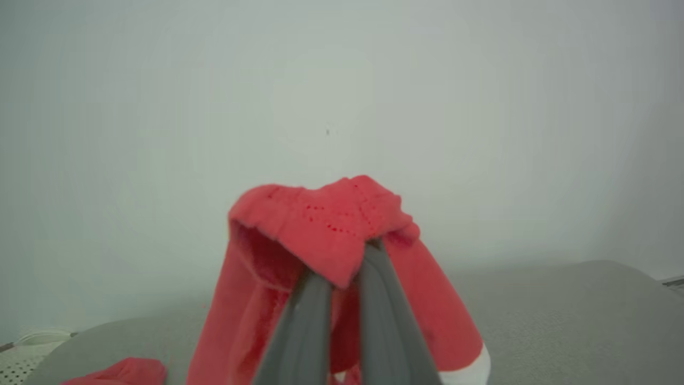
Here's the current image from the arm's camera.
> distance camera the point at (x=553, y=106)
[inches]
I'd estimate 20.4 in.
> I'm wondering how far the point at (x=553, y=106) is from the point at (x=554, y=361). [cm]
I'd say 46.1 cm.
